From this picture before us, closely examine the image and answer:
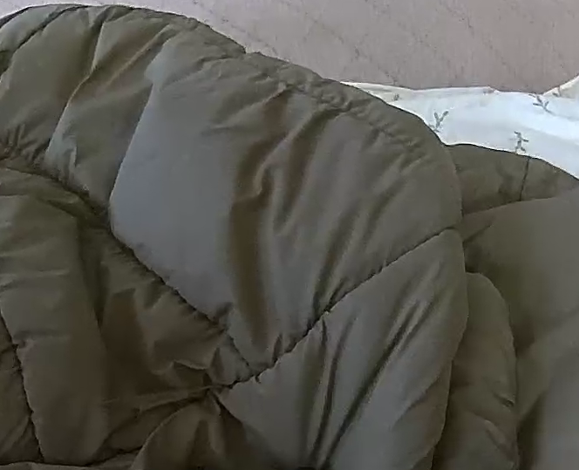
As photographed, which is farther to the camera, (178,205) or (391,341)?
(178,205)

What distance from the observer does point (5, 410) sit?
102mm

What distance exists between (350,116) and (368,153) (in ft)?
0.041

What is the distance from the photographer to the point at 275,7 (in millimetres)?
366

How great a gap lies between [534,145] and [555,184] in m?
0.111

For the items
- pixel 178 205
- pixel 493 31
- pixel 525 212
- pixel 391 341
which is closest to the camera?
pixel 391 341

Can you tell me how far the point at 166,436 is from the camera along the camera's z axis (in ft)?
0.354

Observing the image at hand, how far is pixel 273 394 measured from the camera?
0.109 metres

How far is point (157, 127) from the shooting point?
0.135m

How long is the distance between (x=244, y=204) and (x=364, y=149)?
3.1 centimetres

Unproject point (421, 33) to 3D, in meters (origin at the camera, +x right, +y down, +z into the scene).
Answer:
(0.098, -0.152, 0.369)

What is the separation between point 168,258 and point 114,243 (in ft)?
0.071

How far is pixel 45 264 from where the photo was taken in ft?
0.410

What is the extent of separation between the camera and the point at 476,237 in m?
0.166

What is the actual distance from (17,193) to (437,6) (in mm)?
329

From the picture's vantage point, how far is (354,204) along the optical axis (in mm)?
118

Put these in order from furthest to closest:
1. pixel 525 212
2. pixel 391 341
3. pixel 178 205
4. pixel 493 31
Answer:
pixel 493 31
pixel 525 212
pixel 178 205
pixel 391 341

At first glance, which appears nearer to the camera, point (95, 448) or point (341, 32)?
point (95, 448)

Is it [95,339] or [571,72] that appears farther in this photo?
[571,72]

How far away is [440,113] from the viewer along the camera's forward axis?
357mm

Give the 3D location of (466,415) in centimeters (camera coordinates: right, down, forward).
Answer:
(3.8, 3.6, 10.3)

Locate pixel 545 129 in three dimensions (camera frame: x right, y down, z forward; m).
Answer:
(0.170, -0.077, 0.325)

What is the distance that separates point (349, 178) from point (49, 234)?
7.8 centimetres
